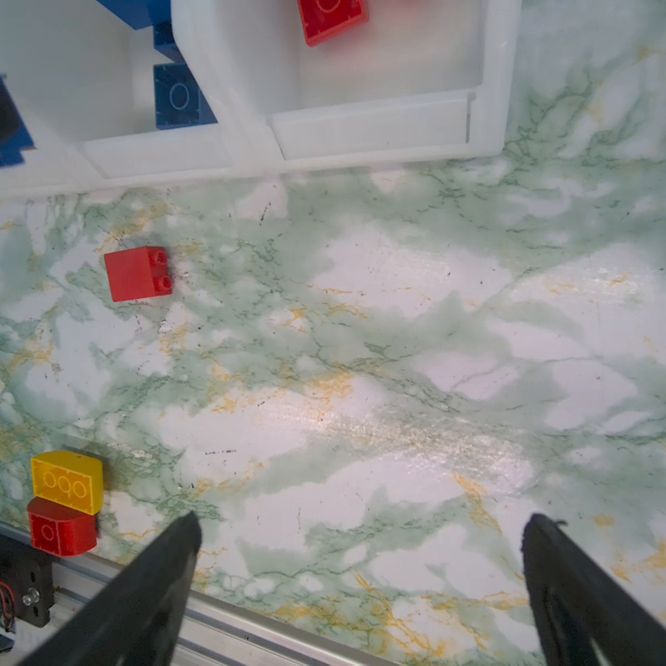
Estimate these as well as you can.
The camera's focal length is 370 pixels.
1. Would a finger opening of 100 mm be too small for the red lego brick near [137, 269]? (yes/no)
No.
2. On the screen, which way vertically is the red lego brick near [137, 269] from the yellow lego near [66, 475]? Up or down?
Up.
